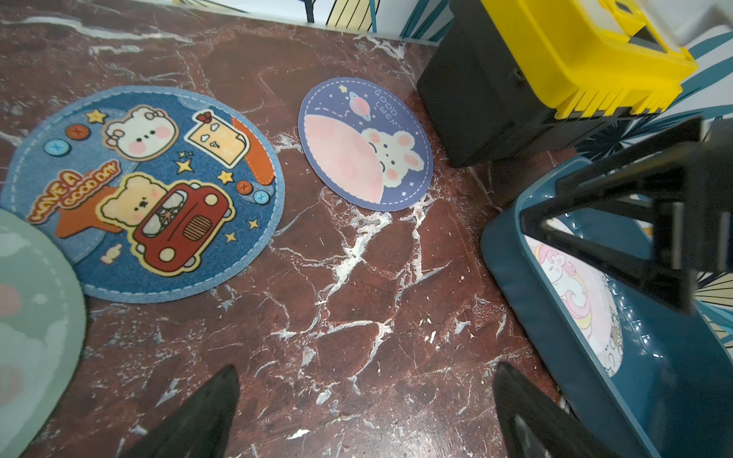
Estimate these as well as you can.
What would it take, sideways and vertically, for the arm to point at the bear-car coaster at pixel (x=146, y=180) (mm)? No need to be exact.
Just 176 millimeters left and 27 millimeters up.

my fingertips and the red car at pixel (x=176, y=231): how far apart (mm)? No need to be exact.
approx 189 millimeters

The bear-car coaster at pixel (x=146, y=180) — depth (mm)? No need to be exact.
The camera is 206 millimeters from the bear-car coaster at pixel (x=146, y=180).

